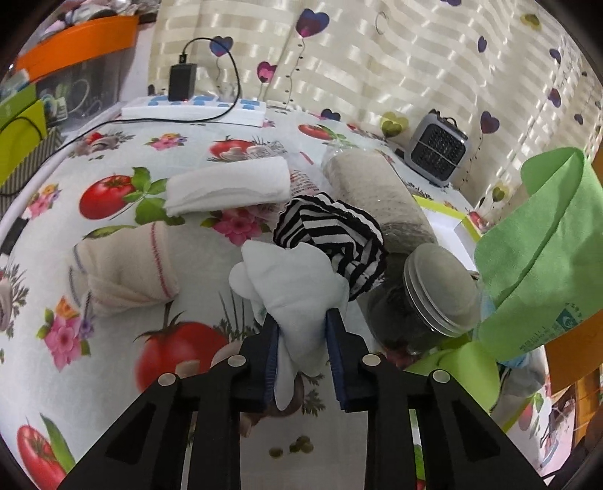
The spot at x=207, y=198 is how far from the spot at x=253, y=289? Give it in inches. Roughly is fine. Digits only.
3
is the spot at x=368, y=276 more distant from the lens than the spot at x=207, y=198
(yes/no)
No
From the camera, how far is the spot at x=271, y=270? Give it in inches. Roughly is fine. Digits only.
5
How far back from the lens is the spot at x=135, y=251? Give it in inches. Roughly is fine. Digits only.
4
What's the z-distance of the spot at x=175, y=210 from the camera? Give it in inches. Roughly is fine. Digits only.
6
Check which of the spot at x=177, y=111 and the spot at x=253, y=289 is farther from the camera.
spot at x=177, y=111
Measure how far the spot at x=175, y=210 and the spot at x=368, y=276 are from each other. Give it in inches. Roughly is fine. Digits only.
6
